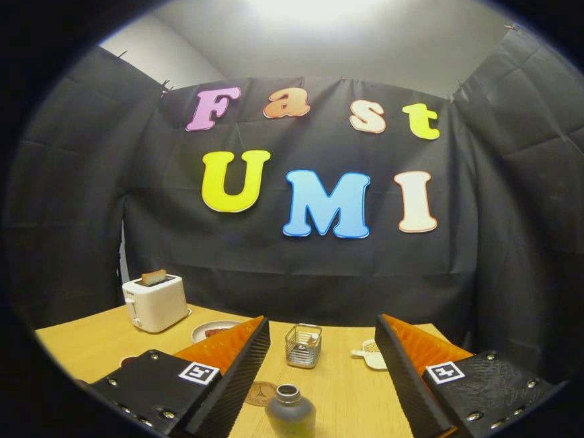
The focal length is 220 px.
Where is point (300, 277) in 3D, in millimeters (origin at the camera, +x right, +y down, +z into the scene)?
(29, 248, 796)

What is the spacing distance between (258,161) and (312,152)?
0.228 meters

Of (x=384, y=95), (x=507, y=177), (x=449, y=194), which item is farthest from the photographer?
(x=384, y=95)

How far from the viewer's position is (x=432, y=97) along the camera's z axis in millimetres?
860

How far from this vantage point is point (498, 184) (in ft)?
1.814

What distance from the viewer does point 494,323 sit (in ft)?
1.435

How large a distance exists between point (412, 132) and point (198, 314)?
1.259 metres

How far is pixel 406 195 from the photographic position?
0.785 meters

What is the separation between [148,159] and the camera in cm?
98.3

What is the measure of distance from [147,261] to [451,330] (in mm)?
1443

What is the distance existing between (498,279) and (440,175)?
55.7cm

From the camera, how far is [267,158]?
0.885m

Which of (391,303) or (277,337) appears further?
(391,303)

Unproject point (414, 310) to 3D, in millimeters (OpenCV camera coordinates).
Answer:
(465, 407, 685)

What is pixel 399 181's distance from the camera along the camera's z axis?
798mm

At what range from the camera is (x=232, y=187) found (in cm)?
89.0

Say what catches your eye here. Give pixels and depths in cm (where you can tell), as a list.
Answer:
- white cup-like dish (371, 354): 41.8 cm
- white toaster (154, 302): 52.1 cm
- small grey-green bottle (291, 414)
- round brown coaster (261, 393): 27.9 cm
- small plate (212, 330)
- wooden table (86, 345)

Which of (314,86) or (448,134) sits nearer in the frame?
(448,134)
